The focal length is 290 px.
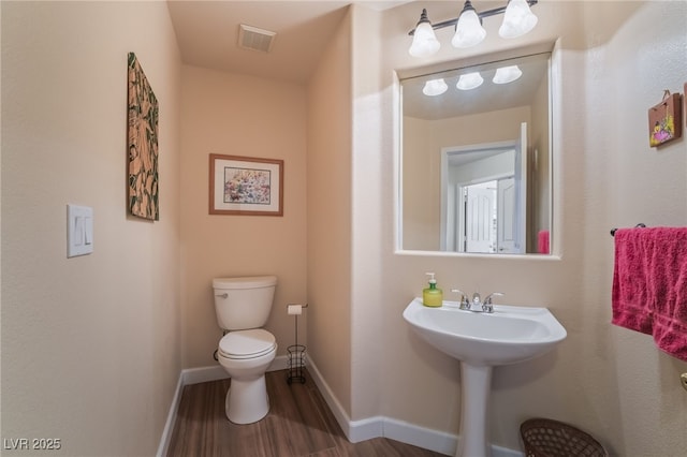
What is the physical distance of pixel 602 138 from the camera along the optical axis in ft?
4.15

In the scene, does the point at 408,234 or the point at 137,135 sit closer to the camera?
the point at 137,135

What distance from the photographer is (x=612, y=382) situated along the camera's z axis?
1219mm

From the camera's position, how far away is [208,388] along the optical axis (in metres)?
2.11

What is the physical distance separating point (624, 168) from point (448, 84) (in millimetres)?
924

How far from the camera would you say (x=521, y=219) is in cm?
148

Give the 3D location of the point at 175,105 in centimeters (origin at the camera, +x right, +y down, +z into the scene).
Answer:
(-113, -83, 194)

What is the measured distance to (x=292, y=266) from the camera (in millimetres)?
2434

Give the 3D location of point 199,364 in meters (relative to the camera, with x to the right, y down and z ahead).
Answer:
(-1.10, 1.04, 2.20)

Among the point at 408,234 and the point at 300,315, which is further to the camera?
the point at 300,315

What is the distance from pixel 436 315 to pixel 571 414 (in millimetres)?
723

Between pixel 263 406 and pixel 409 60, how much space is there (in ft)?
7.34

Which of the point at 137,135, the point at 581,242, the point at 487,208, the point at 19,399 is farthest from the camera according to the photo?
the point at 487,208

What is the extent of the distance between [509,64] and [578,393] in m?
1.62

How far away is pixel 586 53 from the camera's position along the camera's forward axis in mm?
1296

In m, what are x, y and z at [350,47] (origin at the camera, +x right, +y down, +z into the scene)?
(0.04, -1.02, 1.62)

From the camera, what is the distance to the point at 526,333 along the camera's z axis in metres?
1.28

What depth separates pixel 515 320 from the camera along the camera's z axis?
1.30 m

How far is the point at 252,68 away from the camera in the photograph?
2232mm

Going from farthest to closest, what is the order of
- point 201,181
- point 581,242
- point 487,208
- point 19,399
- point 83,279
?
point 201,181
point 487,208
point 581,242
point 83,279
point 19,399

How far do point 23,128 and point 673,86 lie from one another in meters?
1.73

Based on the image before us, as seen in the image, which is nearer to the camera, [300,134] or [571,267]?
[571,267]

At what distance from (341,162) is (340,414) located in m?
1.50
